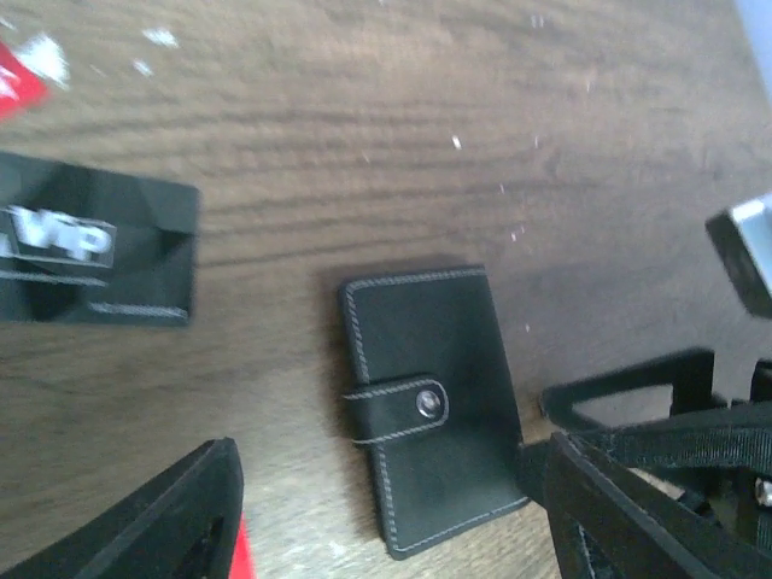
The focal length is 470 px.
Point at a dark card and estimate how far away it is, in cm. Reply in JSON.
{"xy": [98, 244], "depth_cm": 15.6}
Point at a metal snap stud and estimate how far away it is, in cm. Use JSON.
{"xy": [427, 401], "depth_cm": 18.5}
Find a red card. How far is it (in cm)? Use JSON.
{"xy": [22, 89], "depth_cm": 15.4}
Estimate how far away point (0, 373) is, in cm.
13.7
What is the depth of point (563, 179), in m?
0.286
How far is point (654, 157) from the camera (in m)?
0.343
